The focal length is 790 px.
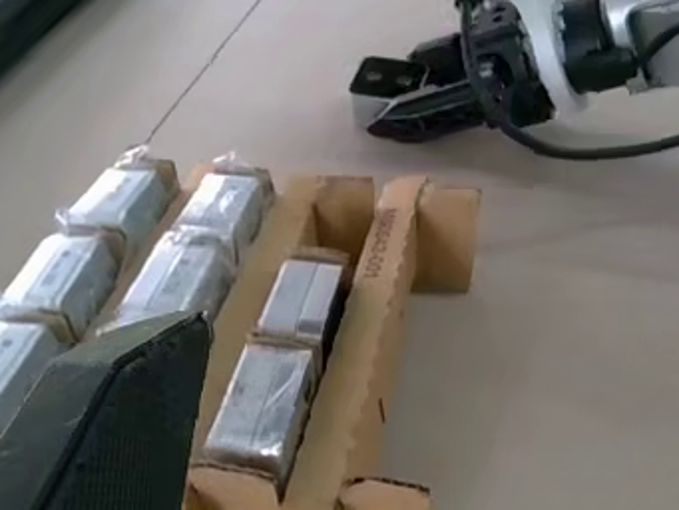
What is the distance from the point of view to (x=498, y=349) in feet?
1.011

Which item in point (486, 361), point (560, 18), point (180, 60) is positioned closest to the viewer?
point (486, 361)

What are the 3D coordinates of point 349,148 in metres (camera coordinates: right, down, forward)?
(0.006, -0.058, 0.431)

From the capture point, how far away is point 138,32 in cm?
56.4

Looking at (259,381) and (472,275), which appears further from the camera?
(472,275)

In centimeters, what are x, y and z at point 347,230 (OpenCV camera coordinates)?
(0.4, -1.0, 33.1)

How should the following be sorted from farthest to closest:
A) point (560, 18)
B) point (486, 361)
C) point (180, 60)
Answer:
point (180, 60), point (560, 18), point (486, 361)

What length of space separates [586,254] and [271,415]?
184 millimetres

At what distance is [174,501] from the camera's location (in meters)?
0.087

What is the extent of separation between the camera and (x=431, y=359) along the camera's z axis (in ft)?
1.010

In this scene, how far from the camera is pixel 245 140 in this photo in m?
0.445

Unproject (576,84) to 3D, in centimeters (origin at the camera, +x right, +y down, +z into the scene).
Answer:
(11.1, -8.0, 36.2)

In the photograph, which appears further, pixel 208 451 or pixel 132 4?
pixel 132 4

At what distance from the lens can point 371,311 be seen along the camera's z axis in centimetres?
27.6

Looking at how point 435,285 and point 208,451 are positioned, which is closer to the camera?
point 208,451

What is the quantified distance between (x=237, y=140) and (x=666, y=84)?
0.227 metres

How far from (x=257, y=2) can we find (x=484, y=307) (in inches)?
14.25

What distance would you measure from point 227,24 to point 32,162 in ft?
0.625

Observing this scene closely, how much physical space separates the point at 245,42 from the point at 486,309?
0.299 m

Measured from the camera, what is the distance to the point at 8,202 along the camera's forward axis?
0.411 metres

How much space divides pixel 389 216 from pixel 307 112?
16.6 centimetres

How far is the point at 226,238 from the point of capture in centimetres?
29.6

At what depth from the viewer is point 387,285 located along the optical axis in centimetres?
28.5
